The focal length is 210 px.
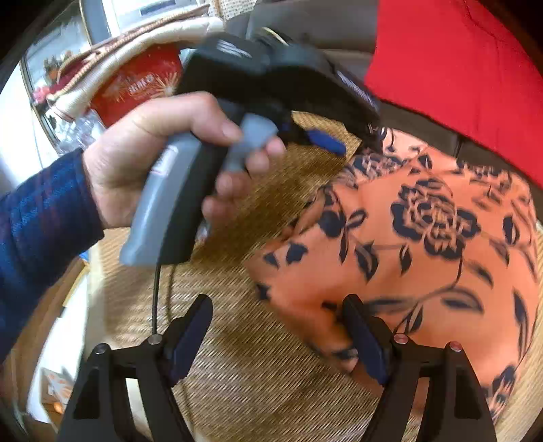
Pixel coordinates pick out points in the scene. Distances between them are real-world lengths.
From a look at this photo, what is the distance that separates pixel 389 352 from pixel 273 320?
0.093 meters

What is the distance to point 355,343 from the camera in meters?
0.085

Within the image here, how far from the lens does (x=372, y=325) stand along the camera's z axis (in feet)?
0.254

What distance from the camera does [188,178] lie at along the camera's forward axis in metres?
0.095

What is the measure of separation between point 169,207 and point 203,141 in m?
0.037

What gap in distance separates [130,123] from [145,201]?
40 mm

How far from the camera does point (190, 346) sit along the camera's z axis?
3.00 inches

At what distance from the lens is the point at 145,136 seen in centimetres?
7.7

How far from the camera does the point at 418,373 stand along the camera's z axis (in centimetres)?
4.6

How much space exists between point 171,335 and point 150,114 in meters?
0.097

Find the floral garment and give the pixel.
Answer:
(424, 238)

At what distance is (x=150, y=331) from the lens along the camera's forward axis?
0.478 feet

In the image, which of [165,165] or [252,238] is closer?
[165,165]

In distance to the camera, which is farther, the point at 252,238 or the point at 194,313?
the point at 252,238

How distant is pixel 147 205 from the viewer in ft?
0.288

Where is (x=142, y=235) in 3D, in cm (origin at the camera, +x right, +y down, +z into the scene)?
(-6.5, 0.0, 8.8)

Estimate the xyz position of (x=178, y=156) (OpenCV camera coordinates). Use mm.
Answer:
(-47, -38, 89)

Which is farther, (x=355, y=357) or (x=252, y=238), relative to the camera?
(x=252, y=238)
